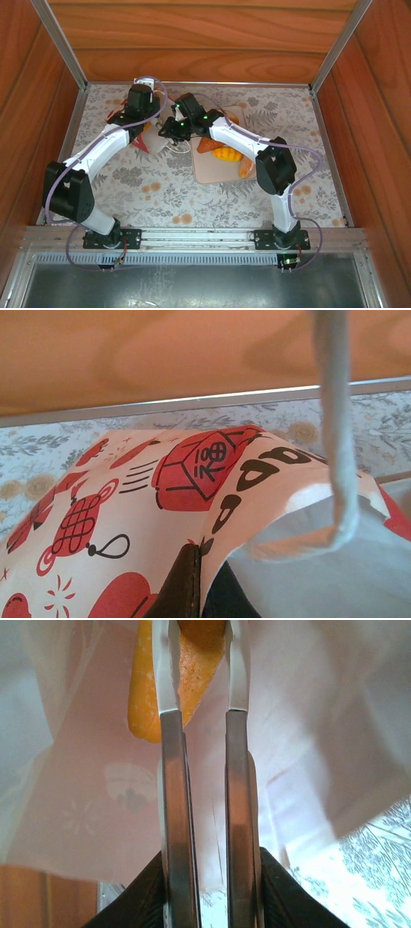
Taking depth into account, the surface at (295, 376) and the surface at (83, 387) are 13 inches apart.
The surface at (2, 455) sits 16 inches from the camera.
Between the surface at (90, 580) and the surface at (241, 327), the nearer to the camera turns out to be the surface at (90, 580).
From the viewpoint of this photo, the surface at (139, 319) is 14 inches away.
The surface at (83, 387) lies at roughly 17 inches from the camera.
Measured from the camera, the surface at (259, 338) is 16 inches away.
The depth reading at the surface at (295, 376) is 18 inches.
